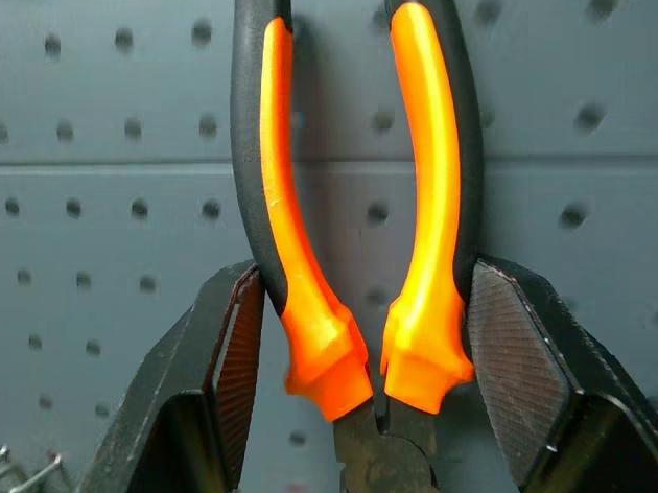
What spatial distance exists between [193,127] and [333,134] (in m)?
0.042

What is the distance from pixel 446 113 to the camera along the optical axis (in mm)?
82

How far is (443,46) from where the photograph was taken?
8.3cm

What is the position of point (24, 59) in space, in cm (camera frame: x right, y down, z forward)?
(-9.6, -5.9, 12.4)

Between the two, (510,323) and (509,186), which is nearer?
(510,323)

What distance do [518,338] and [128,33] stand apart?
0.127m

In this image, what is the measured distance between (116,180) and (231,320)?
8.2cm

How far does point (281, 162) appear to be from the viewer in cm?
8.5

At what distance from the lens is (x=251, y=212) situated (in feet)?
0.280

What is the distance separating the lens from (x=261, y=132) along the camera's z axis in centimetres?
8.4

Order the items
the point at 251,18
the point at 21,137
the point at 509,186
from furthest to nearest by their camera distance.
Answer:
the point at 21,137 > the point at 509,186 > the point at 251,18

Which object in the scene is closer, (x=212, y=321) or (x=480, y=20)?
(x=212, y=321)

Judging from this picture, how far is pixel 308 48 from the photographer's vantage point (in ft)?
0.343

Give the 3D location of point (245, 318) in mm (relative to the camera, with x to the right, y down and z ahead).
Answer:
(-16, 14, 78)

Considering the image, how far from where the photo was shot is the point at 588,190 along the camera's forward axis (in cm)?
10.2

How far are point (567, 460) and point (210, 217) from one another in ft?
0.338

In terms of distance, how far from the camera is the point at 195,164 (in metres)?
0.120

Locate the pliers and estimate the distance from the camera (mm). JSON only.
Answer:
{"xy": [432, 204], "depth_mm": 84}
